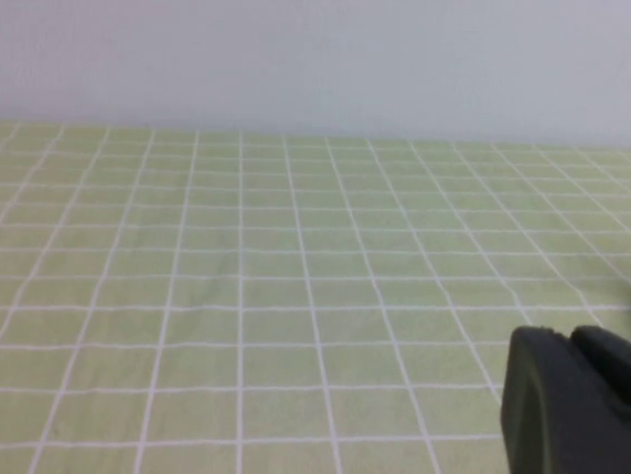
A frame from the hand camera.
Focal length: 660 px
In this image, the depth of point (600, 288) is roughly 496 mm.
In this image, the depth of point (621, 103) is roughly 782 mm.
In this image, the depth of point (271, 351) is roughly 398 mm.
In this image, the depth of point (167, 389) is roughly 362 mm.
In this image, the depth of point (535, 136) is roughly 797 mm.
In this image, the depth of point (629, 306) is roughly 475 mm.
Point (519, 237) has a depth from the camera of 569 mm.
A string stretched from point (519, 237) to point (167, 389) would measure 337 mm.
